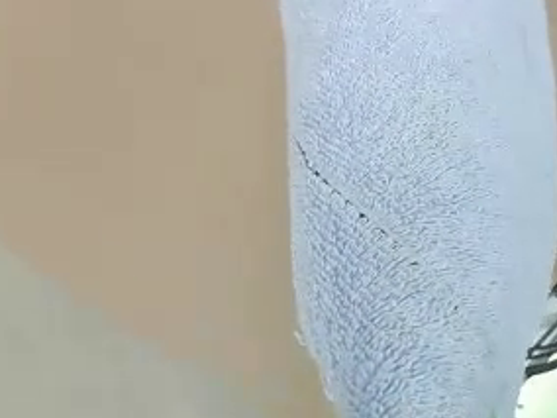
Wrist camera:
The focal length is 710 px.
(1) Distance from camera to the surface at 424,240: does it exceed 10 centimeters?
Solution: Yes.
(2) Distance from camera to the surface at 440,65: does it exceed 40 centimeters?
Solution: No.
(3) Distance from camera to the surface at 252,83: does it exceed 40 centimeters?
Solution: Yes.
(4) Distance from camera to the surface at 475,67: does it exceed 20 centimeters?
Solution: No.
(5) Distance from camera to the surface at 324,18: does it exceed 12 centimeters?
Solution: Yes.
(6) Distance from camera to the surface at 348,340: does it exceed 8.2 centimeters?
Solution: Yes.
